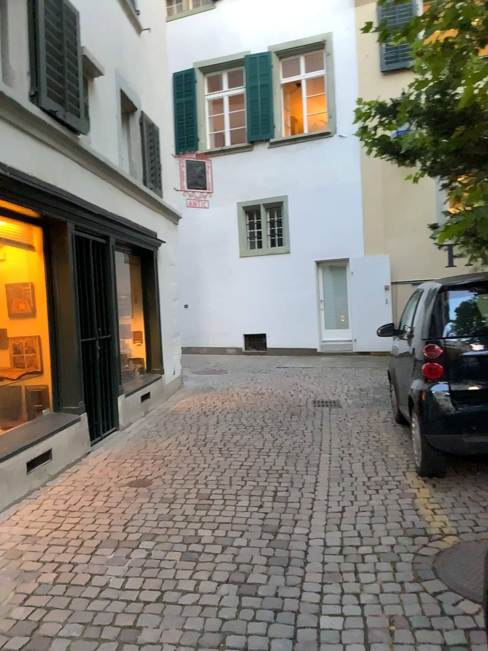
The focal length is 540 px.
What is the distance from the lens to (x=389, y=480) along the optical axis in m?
4.08

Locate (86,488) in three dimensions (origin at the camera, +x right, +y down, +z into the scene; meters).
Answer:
(-1.17, 1.27, 4.06)

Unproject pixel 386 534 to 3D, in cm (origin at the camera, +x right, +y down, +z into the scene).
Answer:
(84, 126, 319)

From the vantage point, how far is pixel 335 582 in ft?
8.82

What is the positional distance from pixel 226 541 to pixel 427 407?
5.76 feet

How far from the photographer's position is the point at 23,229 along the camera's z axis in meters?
4.50

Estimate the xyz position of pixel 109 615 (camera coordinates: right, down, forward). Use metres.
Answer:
(-0.60, 1.33, 2.44)

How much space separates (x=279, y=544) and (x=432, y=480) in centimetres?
151

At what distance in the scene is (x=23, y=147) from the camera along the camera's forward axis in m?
4.22

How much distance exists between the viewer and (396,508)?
3.55m

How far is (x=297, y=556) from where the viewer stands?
117 inches

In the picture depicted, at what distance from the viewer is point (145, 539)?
3.20 meters

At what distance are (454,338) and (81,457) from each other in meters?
3.30

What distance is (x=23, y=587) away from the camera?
8.76 feet

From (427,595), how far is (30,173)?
3790mm

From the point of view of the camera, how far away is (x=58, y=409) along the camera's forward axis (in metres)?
4.93
